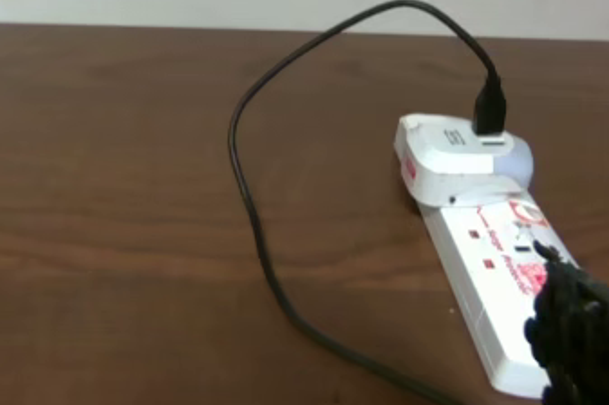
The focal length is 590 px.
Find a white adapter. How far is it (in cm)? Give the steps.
Position in the image: (467, 172)
Edges: (443, 269), (548, 223)
Apparent span = √((548 − 443)² + (269 − 223)²) = 115 px
Actual span ≈ 6.1 cm
Distance = focal length × actual span ÷ apparent span = 590 × 6.1 ÷ 115 = 31.3 cm
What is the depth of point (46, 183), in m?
0.388
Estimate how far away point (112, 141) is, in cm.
42.8
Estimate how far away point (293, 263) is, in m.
0.330
